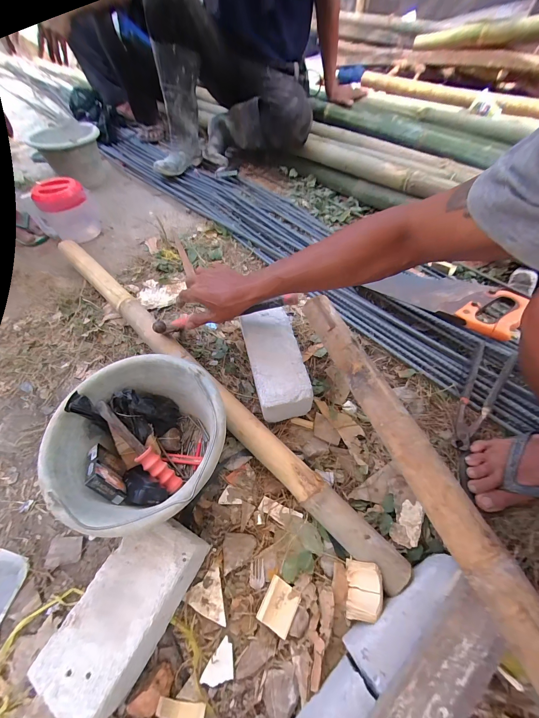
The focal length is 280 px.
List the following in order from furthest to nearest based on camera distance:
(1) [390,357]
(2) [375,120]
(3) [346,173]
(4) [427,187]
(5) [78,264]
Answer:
1. (2) [375,120]
2. (3) [346,173]
3. (4) [427,187]
4. (5) [78,264]
5. (1) [390,357]

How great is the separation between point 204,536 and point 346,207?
1.065 meters

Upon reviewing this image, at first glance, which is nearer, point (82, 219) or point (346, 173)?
point (82, 219)

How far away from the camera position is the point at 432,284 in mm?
662

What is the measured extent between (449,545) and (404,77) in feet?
5.470

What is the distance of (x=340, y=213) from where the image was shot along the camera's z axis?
3.118 feet

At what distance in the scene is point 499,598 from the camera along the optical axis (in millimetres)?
311

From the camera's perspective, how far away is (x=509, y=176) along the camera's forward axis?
0.714 feet

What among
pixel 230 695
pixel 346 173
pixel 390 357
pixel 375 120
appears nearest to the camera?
pixel 230 695

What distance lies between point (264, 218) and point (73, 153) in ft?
2.610

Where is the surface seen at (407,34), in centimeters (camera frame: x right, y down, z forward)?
(63.7, -149.4, 128.3)

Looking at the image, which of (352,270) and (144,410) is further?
(144,410)

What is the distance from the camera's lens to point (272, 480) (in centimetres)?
52.2

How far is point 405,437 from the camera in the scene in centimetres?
41.1

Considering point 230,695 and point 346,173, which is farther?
point 346,173

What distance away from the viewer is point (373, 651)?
0.341 metres

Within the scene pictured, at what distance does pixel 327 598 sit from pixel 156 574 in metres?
0.246

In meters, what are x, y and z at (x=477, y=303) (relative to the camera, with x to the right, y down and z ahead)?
(0.454, -0.122, 0.609)

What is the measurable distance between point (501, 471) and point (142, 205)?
128.7 cm

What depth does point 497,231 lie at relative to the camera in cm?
23.4

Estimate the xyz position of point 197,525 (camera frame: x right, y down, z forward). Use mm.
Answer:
(-123, 286, 479)

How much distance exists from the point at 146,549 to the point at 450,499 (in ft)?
1.354

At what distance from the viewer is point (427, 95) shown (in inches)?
44.27
